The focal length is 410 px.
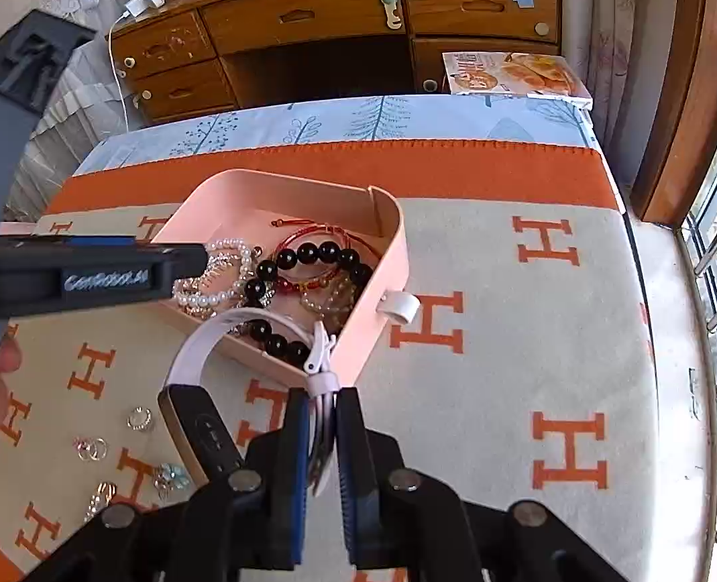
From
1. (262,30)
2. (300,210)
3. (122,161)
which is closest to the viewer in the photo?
(300,210)

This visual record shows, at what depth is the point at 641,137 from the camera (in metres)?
0.654

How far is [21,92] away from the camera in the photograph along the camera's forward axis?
83mm

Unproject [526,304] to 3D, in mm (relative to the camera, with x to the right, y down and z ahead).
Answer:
(110, 9, 253)

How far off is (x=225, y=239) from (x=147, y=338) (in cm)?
10.4

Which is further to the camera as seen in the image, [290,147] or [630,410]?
[290,147]

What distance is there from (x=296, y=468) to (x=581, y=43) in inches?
37.58

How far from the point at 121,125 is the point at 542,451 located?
140.5cm

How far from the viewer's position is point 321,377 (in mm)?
120

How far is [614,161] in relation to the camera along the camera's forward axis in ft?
2.660

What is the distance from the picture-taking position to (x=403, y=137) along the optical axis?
37.6 centimetres

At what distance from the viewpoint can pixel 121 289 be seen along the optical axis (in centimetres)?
12.7

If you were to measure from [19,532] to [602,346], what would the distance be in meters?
0.455

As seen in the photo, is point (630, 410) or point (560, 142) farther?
point (560, 142)

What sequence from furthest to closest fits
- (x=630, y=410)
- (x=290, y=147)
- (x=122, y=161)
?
(x=122, y=161)
(x=290, y=147)
(x=630, y=410)

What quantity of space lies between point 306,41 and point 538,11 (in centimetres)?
54.1

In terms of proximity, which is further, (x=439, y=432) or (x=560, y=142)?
(x=560, y=142)

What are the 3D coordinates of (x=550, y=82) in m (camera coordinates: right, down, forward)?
(0.331, -0.347, 0.575)

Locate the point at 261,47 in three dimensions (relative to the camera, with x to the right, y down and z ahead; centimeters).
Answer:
(-23.0, -61.0, 87.4)

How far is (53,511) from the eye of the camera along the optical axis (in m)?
0.212

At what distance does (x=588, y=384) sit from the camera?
21.5 centimetres

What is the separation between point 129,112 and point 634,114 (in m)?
1.432

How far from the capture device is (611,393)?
208 mm
